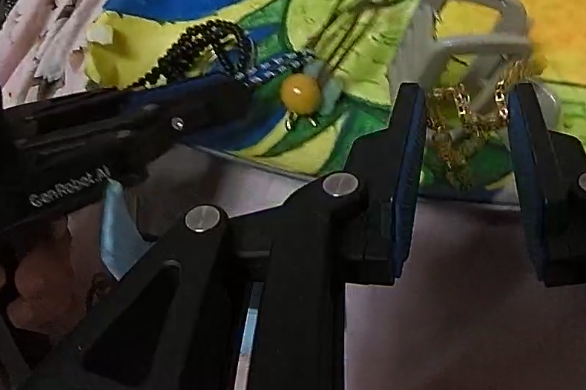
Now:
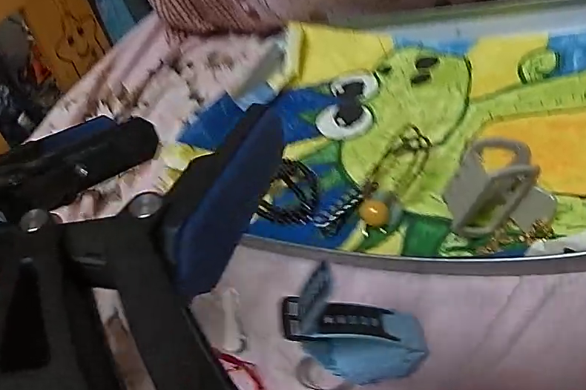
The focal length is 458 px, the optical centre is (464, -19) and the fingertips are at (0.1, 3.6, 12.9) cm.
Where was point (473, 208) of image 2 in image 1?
[430, 96]
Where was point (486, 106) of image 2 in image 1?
out of view
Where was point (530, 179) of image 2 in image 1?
[518, 58]
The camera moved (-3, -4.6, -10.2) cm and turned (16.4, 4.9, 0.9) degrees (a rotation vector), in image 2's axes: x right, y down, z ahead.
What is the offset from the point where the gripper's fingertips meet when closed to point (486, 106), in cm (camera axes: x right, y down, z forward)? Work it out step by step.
Same point in image 1: out of view, so can't triangulate
Depth by eye ≈ 35.2 cm
Right of the camera ≈ 1.7 cm
Down from the camera ≈ 9.9 cm
Offset = (right, down, depth) - fingertips = (1.7, 9.9, 35.2) - (0.1, 3.6, 12.9) = (1.6, 6.3, 22.3) cm
Between the fingers? no
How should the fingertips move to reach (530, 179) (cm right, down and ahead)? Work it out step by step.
Same point in image 1: (518, 58)
Lens distortion: too large to triangulate
Depth by eye ≈ 23.6 cm
Right of the camera ≈ 3.7 cm
Down from the camera ≈ 11.1 cm
Offset = (right, down, depth) - fingertips = (3.7, 11.1, 23.6) - (0.1, 3.6, 12.9) = (3.6, 7.5, 10.7) cm
Between the fingers? no
